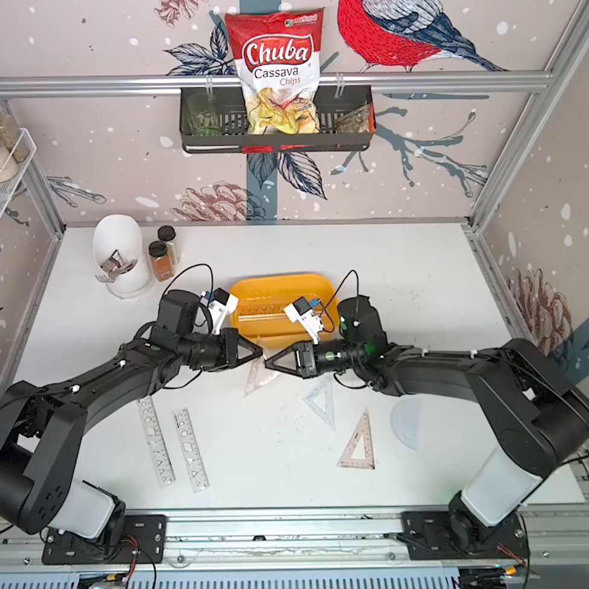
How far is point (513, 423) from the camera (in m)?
0.473
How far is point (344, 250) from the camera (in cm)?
117.2
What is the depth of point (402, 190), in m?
1.222
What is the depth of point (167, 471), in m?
0.822
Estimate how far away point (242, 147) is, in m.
0.919
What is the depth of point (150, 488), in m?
0.807
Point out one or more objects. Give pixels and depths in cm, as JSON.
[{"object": "short clear stencil ruler", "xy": [195, 467], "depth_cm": 82.4}, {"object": "glass jar on shelf", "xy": [8, 132], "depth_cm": 86.2}, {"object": "red Chuba cassava chips bag", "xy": [276, 54], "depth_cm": 82.0}]
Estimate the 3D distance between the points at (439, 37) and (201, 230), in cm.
72.0
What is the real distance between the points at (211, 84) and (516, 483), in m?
0.846
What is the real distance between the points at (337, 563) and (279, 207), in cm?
83.1
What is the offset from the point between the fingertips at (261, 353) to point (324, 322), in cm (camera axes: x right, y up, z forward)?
11.8, 6.1, -1.5
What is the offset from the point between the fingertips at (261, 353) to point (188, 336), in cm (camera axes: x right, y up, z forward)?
-12.8, 4.6, -8.3
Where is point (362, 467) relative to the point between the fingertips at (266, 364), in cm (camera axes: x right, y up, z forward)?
18.0, -18.9, -1.2
